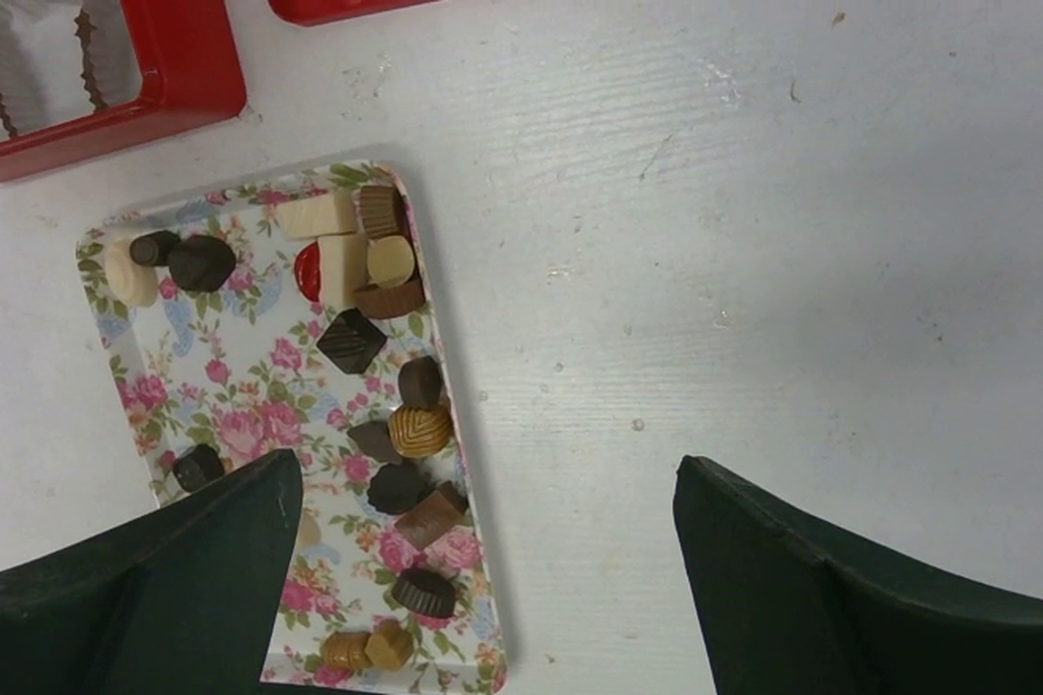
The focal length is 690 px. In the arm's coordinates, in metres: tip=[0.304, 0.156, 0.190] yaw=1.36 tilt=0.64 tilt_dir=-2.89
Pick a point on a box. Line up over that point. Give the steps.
Box: at (198, 87)
Where the gripper would land: (618, 304)
Gap right in the image ~ -0.189 m
Gap up in the image ~ 0.096 m
Image right, in the arm's axes = (cos(yaw), sin(yaw)) = (cos(1.36), sin(1.36)) = (0.209, 0.978)
Image up, in the arm's axes = (-sin(yaw), cos(yaw)) = (-0.978, 0.209)
Move = gap right * image right + gap up * image up = -0.189 * (0.209, 0.978) + 0.096 * (-0.978, 0.209) = (-0.133, -0.165) m
Target = tip + move = (0.304, 0.156) + (-0.133, -0.165) = (0.171, -0.009) m
Length of the move = sqrt((-0.133)**2 + (-0.165)**2) = 0.212 m
Lined up before the move (within 0.02 m)? 0.212 >= 0.02, so no
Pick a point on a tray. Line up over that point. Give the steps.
Tray: at (230, 398)
Where the gripper would land: (618, 304)
Gap right in the image ~ -0.220 m
Gap up in the image ~ -0.067 m
Image right, in the arm's axes = (cos(yaw), sin(yaw)) = (cos(1.36), sin(1.36)) = (0.209, 0.978)
Image up, in the arm's axes = (-sin(yaw), cos(yaw)) = (-0.978, 0.209)
Move = gap right * image right + gap up * image up = -0.220 * (0.209, 0.978) + (-0.067) * (-0.978, 0.209) = (0.020, -0.229) m
Target = tip + move = (0.304, 0.156) + (0.020, -0.229) = (0.324, -0.073) m
Length of the move = sqrt(0.020**2 + (-0.229)**2) = 0.230 m
Lined up before the move (within 0.02 m)? 0.230 >= 0.02, so no
